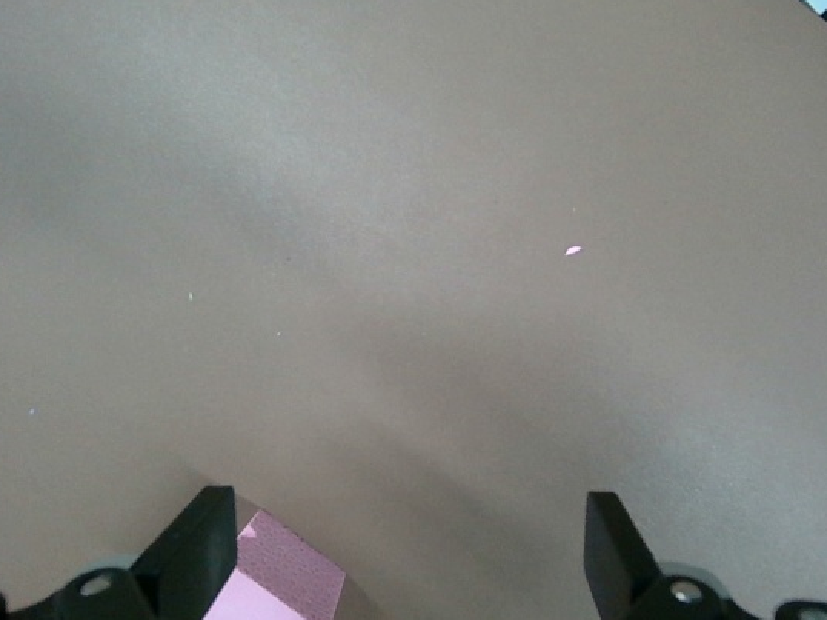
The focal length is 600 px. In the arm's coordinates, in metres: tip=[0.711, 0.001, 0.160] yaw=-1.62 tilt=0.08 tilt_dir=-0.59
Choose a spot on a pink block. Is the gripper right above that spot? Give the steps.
Pink block: at (271, 613)
Spot straight below the gripper: (418, 406)
Error right in the image ≈ -0.068 m
Error up in the image ≈ -0.083 m
Image right, in the arm's axes = (cos(yaw), sin(yaw)) = (cos(-1.62), sin(-1.62)) = (-0.049, -0.999)
Image up, in the arm's axes = (-sin(yaw), cos(yaw)) = (0.999, -0.049)
Move = error right × image right + error up × image up = -0.068 × (-0.049, -0.999) + (-0.083) × (0.999, -0.049) = (-0.080, 0.072) m
Goal = tip + move = (0.711, 0.001) + (-0.080, 0.072) = (0.631, 0.073) m
Distance to move = √((-0.080)² + 0.072²) = 0.108 m
Lined up (within 0.02 m)? 0.108 ≥ 0.02, so no
